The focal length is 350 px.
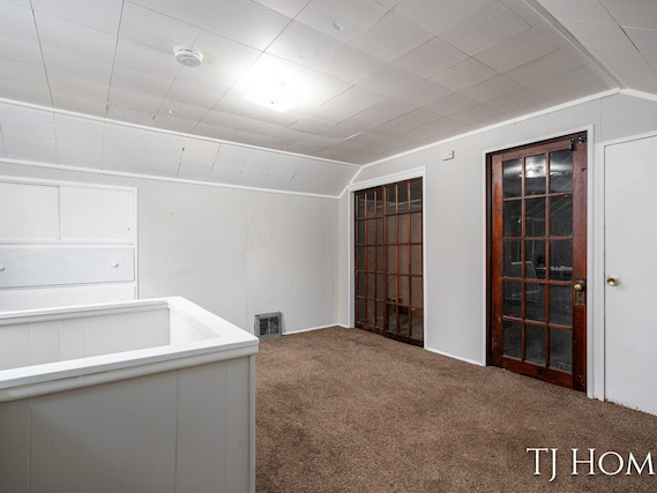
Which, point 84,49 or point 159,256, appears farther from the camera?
point 159,256

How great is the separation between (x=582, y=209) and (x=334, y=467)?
263cm

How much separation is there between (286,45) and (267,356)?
9.98 feet

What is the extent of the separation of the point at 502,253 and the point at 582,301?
2.51ft

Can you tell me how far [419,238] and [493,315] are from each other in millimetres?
1226

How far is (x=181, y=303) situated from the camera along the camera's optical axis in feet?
7.09

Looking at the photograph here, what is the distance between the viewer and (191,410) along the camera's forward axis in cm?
119

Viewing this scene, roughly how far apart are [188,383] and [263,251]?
3549mm

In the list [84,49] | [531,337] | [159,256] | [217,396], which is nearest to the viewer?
[217,396]

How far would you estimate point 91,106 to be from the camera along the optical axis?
2.93 metres

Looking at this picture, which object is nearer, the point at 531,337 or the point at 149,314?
the point at 149,314

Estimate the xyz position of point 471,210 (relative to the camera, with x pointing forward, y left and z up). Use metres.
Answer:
(3.45, -1.46, 0.36)

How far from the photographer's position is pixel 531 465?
1.84 m

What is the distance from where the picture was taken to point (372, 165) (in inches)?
187

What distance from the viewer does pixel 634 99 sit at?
2406 mm

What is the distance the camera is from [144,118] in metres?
3.18

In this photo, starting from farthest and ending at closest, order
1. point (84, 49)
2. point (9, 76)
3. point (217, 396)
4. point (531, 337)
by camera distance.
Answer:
point (531, 337), point (9, 76), point (84, 49), point (217, 396)

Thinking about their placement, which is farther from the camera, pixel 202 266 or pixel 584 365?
pixel 202 266

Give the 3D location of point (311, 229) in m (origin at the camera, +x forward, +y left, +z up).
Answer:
(5.08, 0.24, 0.25)

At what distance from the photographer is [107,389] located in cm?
107

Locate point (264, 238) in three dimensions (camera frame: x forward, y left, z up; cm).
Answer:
(470, 84, 11)

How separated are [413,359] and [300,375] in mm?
1216

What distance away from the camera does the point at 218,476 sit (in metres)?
1.25
